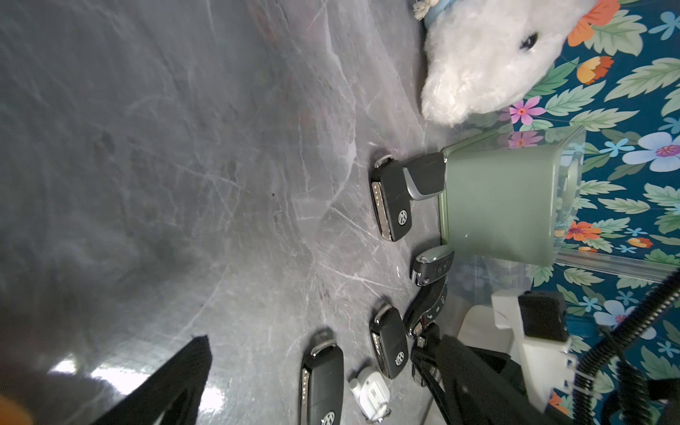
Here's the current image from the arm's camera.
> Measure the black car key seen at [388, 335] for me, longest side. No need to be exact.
6 centimetres or so.
